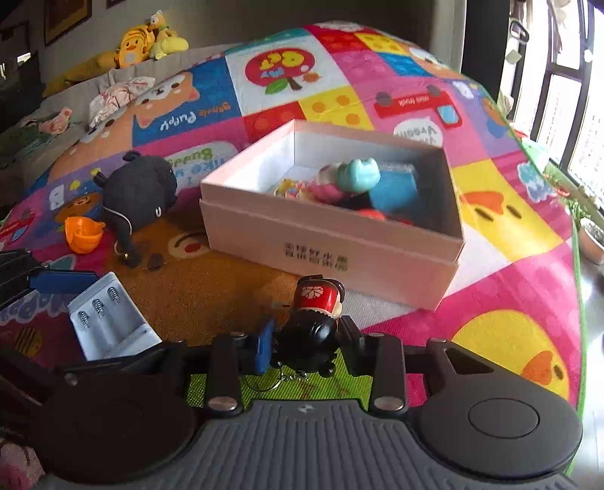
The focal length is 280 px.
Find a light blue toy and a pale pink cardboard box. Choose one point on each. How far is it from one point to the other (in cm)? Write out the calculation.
Light blue toy: pixel (359, 176), depth: about 22.4 cm
Pale pink cardboard box: pixel (393, 261), depth: about 18.4 cm
Offset in the image plane: about 7.1 cm
Depth offset = 22.4 - 18.4 = 4.0 cm
Straight-line distance = sqrt(offset in the image plane^2 + depth offset^2) = sqrt(7.1^2 + 4.0^2) = 8.1 cm
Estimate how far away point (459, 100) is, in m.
0.41
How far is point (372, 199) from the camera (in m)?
0.24
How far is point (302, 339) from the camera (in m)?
0.12
